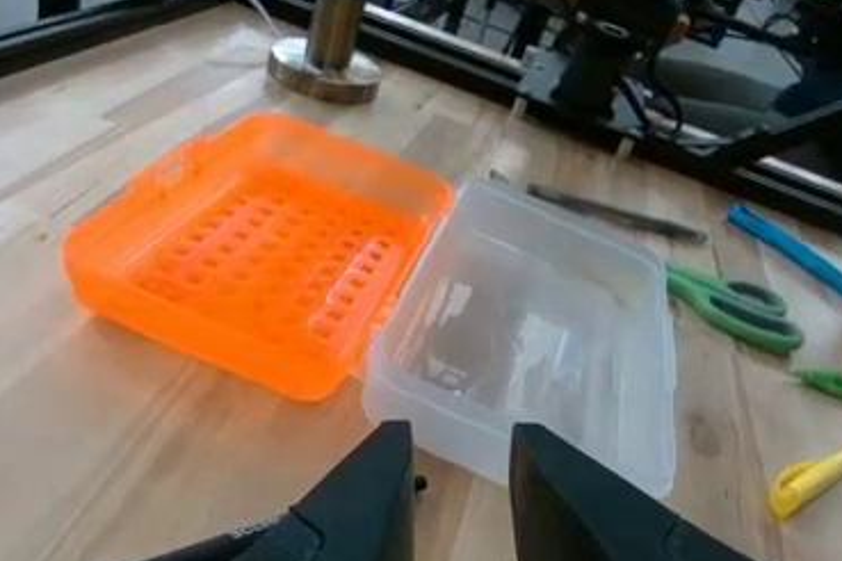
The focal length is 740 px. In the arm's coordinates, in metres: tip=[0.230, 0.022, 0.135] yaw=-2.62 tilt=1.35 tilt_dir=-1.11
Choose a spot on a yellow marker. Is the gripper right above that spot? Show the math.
Yellow marker: pixel (813, 475)
Going straight down, the gripper lands: below the picture
Gap right in the picture: about 0.234 m
Gap up in the picture: about 0.188 m
Picture right, in the arm's axes = (cos(yaw), sin(yaw)) = (cos(-2.62), sin(-2.62)) = (-0.867, -0.498)
Picture up, in the arm's axes = (-sin(yaw), cos(yaw)) = (0.498, -0.867)
Move = gap right * picture right + gap up * picture up = 0.234 * (-0.867, -0.498) + 0.188 * (0.498, -0.867) = (-0.109, -0.280) m
New position = tip + move = (0.230, 0.022) + (-0.109, -0.280) = (0.121, -0.258) m
Length of the move = sqrt((-0.109)^2 + (-0.280)^2) = 0.300 m
Lined up (within 0.02 m)? 0.300 >= 0.02, so no
